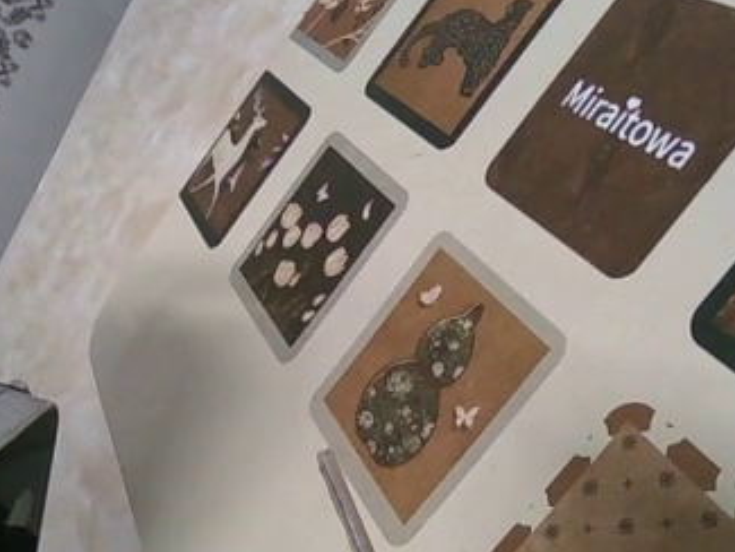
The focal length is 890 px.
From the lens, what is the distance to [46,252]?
57.6 centimetres

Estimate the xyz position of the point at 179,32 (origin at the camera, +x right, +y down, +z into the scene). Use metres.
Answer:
(-0.117, -0.151, 0.579)

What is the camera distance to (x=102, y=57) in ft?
2.48

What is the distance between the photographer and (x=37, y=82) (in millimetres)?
727

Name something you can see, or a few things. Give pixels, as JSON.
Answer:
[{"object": "key", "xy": [360, 541]}]

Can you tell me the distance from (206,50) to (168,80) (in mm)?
40

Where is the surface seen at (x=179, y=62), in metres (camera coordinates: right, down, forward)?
(-0.112, -0.127, 0.555)

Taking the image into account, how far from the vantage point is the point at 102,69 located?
67.4cm

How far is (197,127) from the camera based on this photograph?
0.48m

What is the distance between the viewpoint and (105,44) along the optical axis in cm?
75.8

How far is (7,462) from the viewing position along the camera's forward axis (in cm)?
16.2

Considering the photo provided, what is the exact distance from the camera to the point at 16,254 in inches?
24.52
